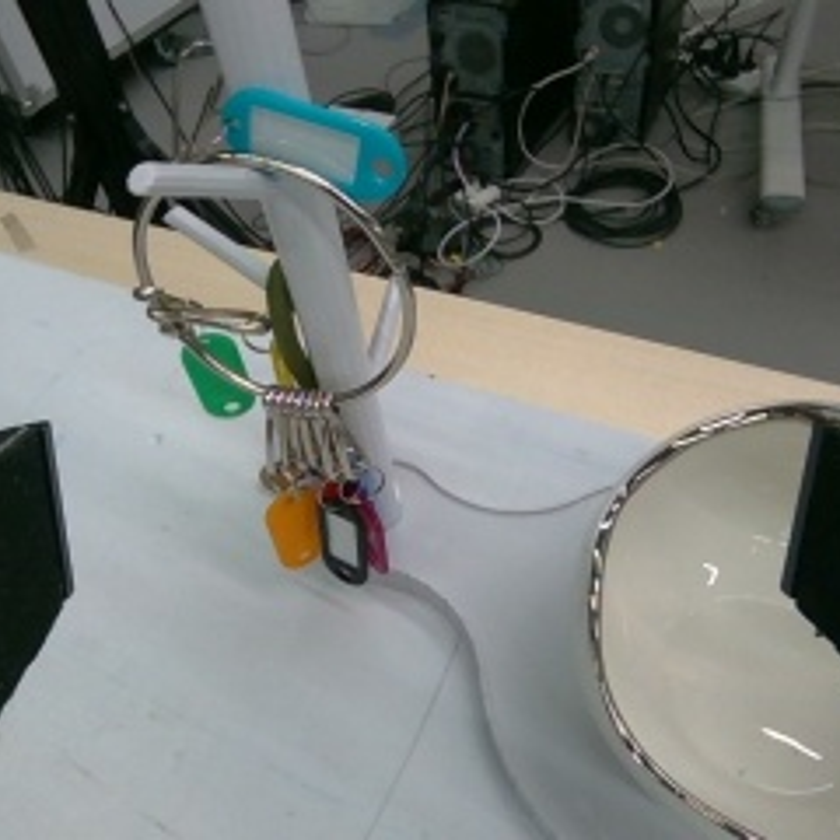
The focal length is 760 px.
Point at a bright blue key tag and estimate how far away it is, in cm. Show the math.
Position in the image: (288, 131)
Edges: (228, 103), (402, 177)
Size in pixels = √((402 - 228)² + (177 - 103)²) = 189 px
Actual size ≈ 4.6 cm
Depth = focal length · actual size / size in pixels = 760 · 4.6 / 189 = 18.5 cm
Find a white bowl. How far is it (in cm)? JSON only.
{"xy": [761, 736], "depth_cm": 24.9}
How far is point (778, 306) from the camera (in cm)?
124.7
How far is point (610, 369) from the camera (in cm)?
40.6
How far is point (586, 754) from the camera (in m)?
0.262
